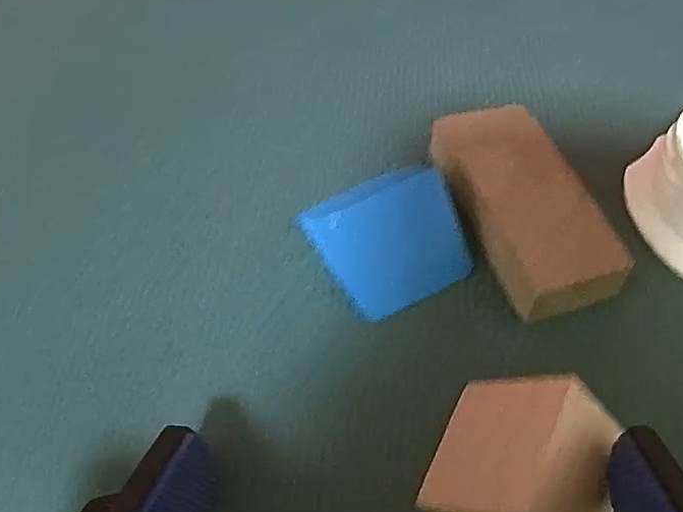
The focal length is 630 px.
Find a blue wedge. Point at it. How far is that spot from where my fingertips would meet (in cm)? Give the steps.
Where the fingertips would meet: pixel (412, 426), depth ≈ 13.1 cm
Blue wedge: pixel (390, 242), depth ≈ 13.8 cm
Forward = object depth - fingertip depth = 13.8 - 13.1 = 0.7 cm
Right of the fingertips ≈ -0.5 cm
Down from the fingertips ≈ -3.9 cm
Straight-line distance = √(forward² + right² + down²) = √(0.7² + (-0.5)² + (-3.9)²) = 4.0 cm
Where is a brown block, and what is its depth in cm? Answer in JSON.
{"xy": [532, 212], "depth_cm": 14.8}
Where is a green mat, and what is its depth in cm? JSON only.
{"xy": [3, 212], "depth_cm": 15.9}
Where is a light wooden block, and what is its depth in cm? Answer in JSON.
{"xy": [517, 466], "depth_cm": 10.7}
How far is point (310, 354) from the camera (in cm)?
13.9
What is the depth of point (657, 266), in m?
0.159
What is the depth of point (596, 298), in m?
0.146
